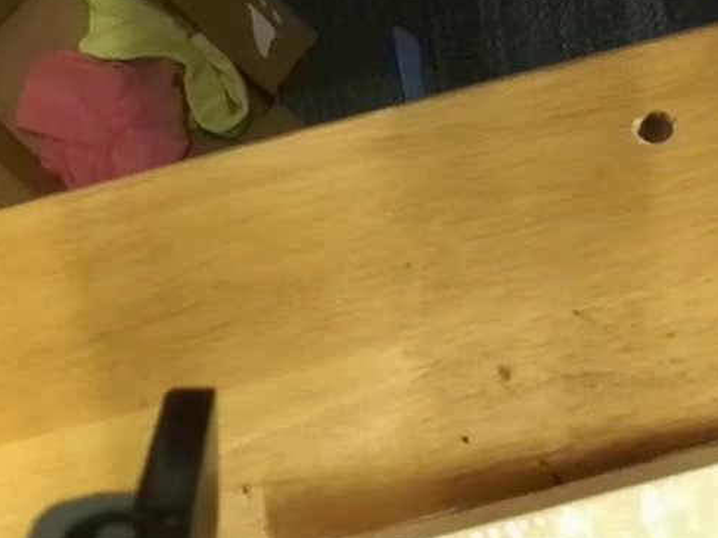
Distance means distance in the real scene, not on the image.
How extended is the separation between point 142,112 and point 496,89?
2.834 ft

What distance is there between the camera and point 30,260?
30.7cm

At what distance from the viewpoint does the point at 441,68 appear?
1187 mm

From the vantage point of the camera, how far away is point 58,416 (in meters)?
0.314

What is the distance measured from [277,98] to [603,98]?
0.813 meters

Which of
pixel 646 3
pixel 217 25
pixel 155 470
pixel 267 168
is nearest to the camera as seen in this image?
pixel 155 470

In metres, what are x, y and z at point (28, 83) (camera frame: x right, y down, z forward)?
(-0.349, -0.196, 1.128)

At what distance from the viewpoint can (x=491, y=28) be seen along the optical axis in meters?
1.183

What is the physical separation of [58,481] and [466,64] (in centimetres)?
94.0

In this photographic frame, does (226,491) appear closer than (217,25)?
Yes

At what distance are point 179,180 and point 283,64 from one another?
2.281ft

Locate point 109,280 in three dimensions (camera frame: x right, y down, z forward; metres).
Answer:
(-0.072, 0.003, 0.309)

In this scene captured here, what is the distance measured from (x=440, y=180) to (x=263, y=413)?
3.35 inches

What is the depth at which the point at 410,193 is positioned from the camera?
12.18 inches

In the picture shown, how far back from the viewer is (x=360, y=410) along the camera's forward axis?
1.040 feet

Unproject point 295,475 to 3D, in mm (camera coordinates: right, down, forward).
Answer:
(-19, 61, 319)

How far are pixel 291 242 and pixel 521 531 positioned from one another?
102 mm

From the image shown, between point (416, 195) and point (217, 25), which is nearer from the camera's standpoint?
point (416, 195)

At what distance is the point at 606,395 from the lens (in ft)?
1.048

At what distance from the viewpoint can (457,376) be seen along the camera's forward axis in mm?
317

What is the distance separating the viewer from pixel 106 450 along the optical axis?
0.315 m

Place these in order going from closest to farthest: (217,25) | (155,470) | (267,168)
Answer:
1. (155,470)
2. (267,168)
3. (217,25)
